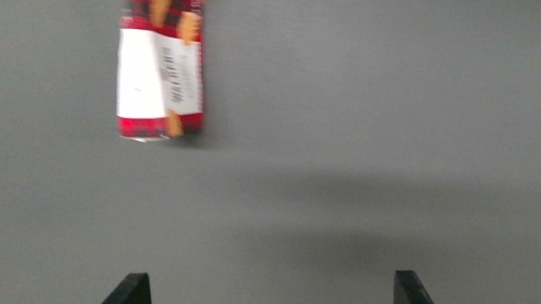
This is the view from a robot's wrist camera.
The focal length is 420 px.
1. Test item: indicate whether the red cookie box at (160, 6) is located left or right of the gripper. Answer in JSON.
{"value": "left"}
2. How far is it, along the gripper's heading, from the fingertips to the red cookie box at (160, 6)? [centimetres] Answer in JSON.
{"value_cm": 23.2}
